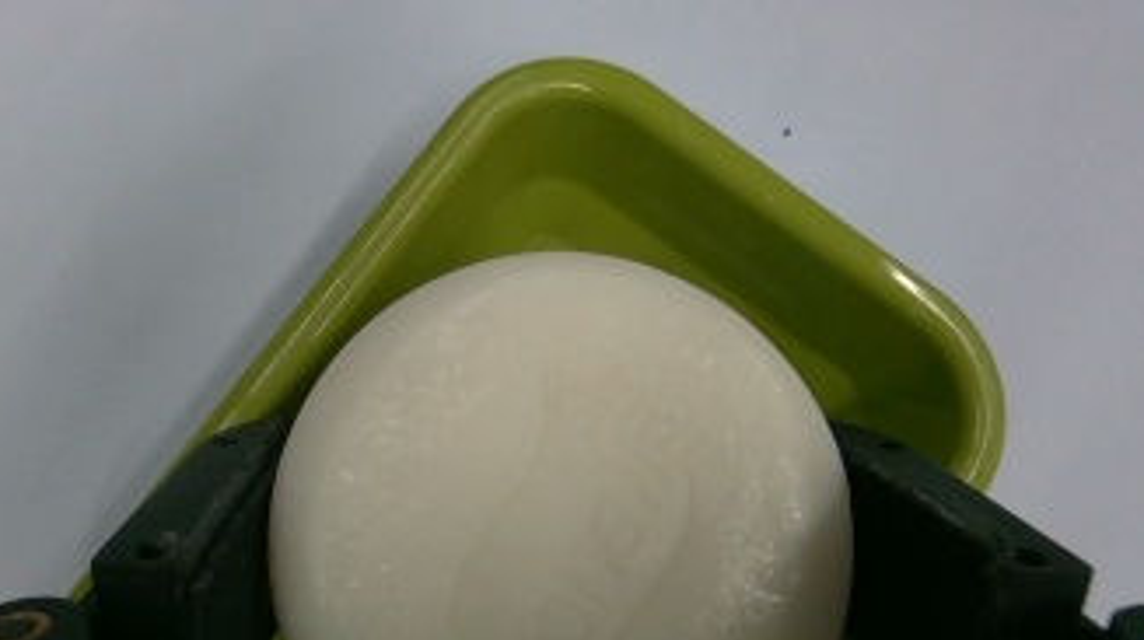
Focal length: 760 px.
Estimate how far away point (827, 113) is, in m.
0.156
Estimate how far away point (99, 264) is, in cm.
13.9
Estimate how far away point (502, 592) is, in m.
0.075
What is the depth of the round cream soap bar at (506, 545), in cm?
7.9
